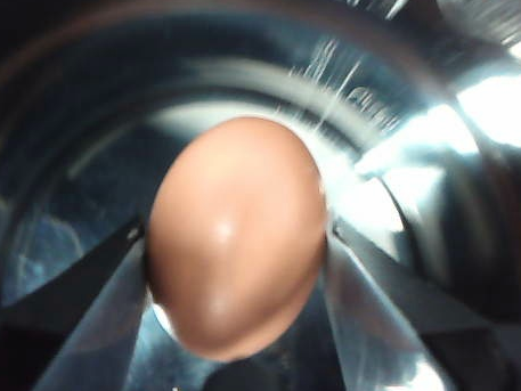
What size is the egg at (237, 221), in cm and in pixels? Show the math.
True size ≈ 5.3 cm
Edges: (237, 119), (237, 358)
Size in pixels = 358 - 119 = 239 px
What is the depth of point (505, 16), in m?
0.12
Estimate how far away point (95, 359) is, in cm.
9.1
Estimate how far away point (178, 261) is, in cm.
10.6
